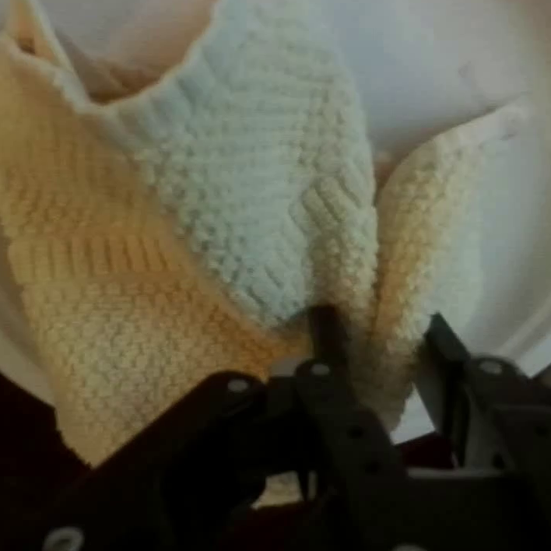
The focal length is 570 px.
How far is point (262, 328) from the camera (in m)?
0.163
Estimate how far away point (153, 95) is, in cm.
13.4
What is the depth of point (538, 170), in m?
0.199
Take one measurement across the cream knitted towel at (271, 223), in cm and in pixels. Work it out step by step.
True size: about 13.6 cm
Edge pixels: (4, 229), (467, 220)
Apparent size = sqrt((467 - 4)^2 + (229 - 220)^2) = 463 px
